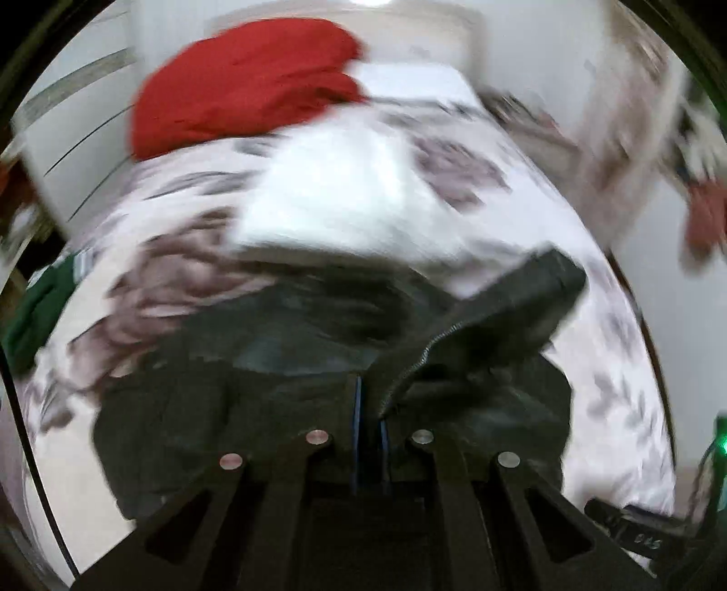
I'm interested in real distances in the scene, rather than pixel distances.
est. distance pixel (321, 342) to pixel (585, 212): 53 in
pixel (355, 334) z distance from camera: 12 in
pixel (605, 368) distance from viewpoint: 11 in
pixel (375, 234) z distance from camera: 12 in
pixel (288, 329) camera depth: 11 in
estimated depth of pixel (321, 342): 11 in
depth at pixel (585, 212): 38 in
